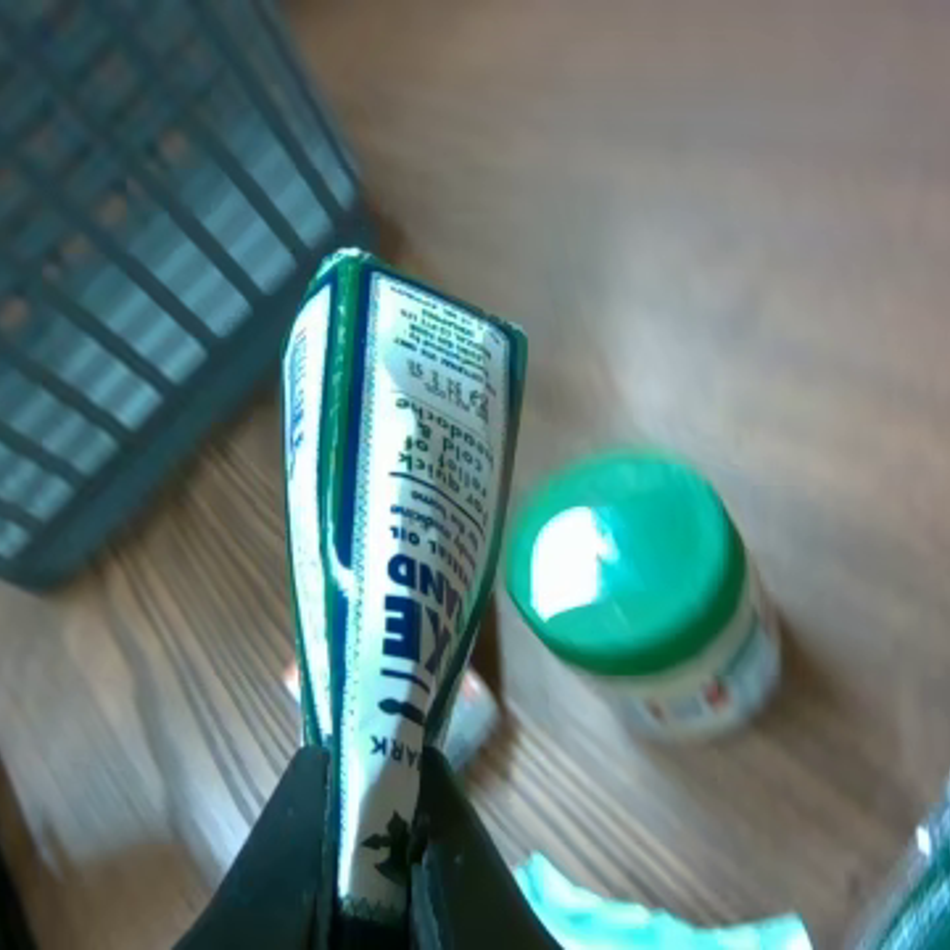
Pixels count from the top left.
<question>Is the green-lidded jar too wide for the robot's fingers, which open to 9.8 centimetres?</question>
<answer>Nope.</answer>
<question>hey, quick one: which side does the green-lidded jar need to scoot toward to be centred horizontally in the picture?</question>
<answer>left</answer>
